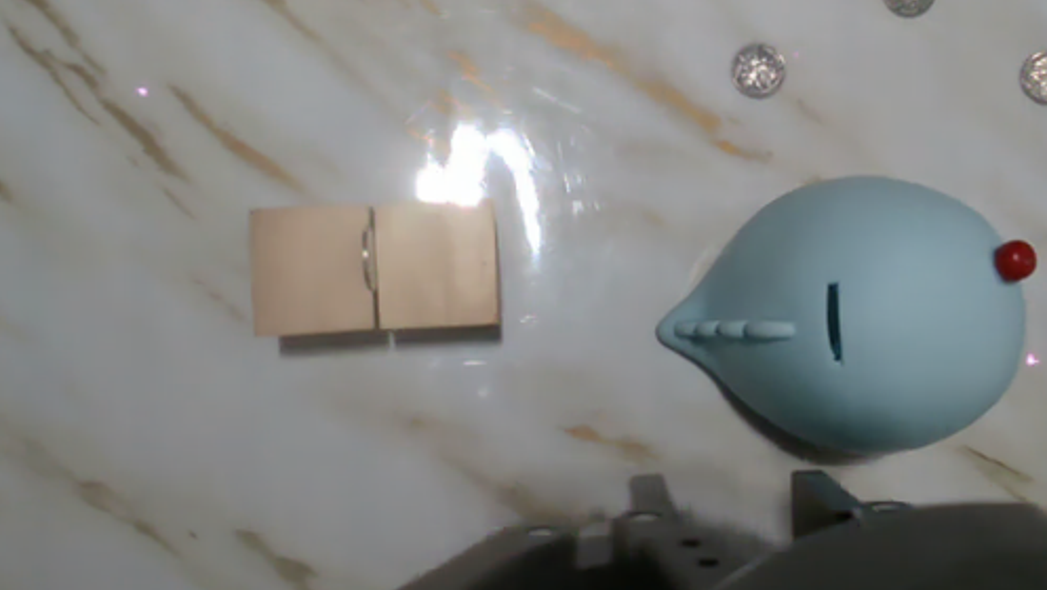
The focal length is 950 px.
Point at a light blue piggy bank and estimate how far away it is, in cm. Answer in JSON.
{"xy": [892, 350], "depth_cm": 32.2}
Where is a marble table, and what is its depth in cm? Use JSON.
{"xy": [131, 506], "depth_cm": 40.9}
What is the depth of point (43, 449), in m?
0.409
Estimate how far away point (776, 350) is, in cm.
34.4
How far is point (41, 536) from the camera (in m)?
0.407
